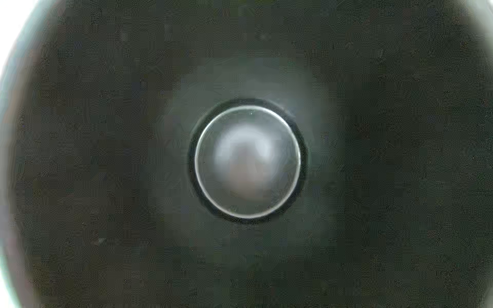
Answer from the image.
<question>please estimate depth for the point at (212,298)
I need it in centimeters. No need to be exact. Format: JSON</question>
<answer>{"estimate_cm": 8}</answer>
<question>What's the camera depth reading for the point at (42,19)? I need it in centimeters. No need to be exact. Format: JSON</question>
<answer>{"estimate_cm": 4}</answer>
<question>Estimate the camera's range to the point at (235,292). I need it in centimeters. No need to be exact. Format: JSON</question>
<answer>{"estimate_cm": 8}</answer>
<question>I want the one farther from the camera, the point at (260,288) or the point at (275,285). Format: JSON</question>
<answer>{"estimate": "point at (275,285)"}</answer>
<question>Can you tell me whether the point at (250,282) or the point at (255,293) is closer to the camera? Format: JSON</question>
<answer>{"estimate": "point at (255,293)"}</answer>
